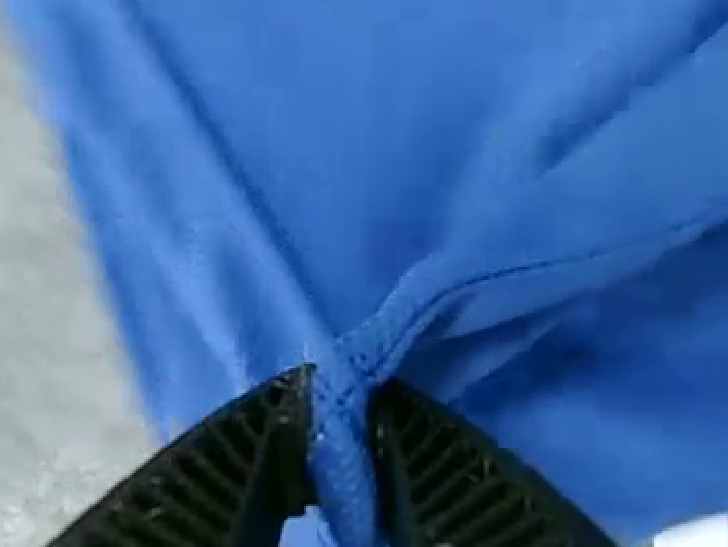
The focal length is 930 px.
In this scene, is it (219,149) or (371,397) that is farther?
(219,149)

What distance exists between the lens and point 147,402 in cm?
17.7

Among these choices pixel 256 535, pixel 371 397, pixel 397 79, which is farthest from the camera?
pixel 397 79

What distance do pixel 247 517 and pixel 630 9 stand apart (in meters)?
0.109

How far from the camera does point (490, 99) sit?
0.540 feet

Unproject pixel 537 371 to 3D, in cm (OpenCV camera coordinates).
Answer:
(2.9, 1.6, 15.8)

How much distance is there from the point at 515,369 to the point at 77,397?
0.082 meters

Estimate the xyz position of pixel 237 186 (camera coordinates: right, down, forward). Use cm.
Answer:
(-2.3, -1.6, 16.8)

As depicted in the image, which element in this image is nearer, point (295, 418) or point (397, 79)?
point (295, 418)

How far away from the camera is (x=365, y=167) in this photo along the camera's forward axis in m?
0.168

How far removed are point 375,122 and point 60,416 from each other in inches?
3.20

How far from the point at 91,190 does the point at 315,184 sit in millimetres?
41

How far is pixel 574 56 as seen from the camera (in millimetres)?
161

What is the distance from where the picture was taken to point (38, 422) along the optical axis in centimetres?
18.0

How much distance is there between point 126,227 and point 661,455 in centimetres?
10.2

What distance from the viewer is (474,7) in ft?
0.538

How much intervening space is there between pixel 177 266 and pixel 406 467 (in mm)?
75

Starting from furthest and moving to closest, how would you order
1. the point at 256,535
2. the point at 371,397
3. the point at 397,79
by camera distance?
the point at 397,79
the point at 371,397
the point at 256,535

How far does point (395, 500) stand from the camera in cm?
10.6

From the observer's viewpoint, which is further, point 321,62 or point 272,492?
point 321,62

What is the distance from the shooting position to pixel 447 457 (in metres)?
0.109

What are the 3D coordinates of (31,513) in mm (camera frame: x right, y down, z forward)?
(-63, 46, 182)

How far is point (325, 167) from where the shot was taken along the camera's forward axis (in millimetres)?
168
